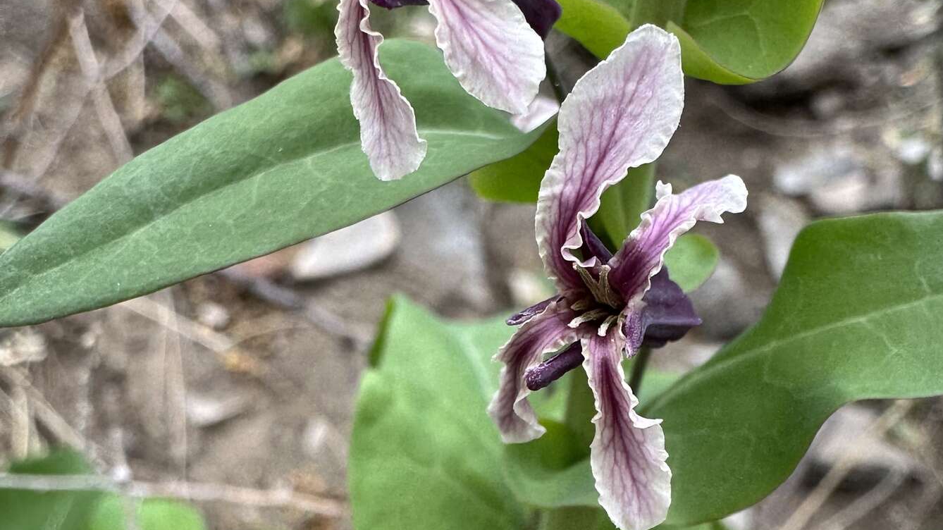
- How wide does the hand have to open to take the ruffled petal @ <608, 137>? Tell me briefly.
- Something like 0.5 cm.
- Compute the real length of the purple and white flower @ <607, 280>. Tell me briefly.
- It's about 2.6 cm long.
- What is the longest measurement of the ruffled petal @ <608, 137>? Tell me briefly.
- About 1.3 cm, I think.
- What depth does the camera see the ruffled petal @ <608, 137> at? Tell me briefly.
- 7.8 cm, roughly.
